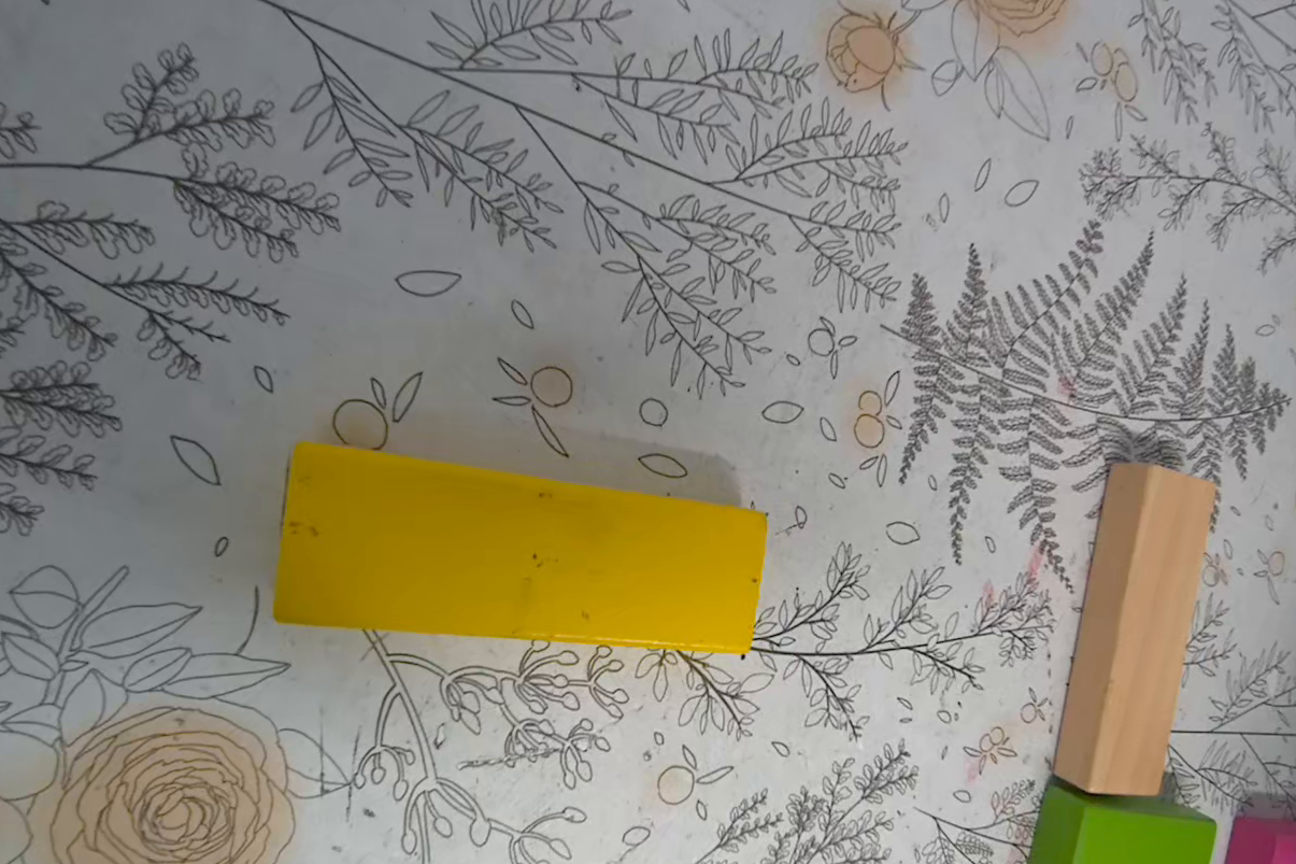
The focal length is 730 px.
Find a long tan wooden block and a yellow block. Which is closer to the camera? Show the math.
Long tan wooden block: pixel (1138, 589), depth: about 20.3 cm
Yellow block: pixel (414, 543), depth: about 13.0 cm
Comparison: 13.0 < 20.3
Closer to the camera: yellow block
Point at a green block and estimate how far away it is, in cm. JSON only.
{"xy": [1124, 853], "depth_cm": 20.8}
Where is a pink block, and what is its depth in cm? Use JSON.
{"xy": [1281, 853], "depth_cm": 23.9}
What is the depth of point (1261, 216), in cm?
22.9
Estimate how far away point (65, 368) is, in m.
0.120
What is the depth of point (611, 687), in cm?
16.1
